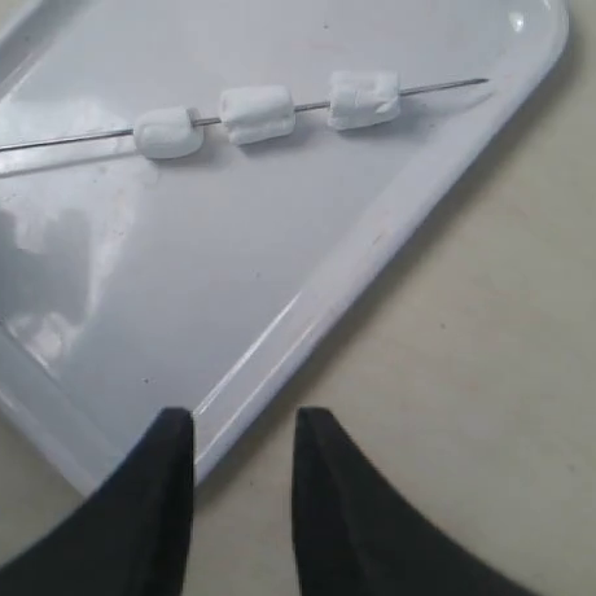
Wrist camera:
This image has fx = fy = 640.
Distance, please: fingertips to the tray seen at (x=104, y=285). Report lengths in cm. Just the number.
14.5

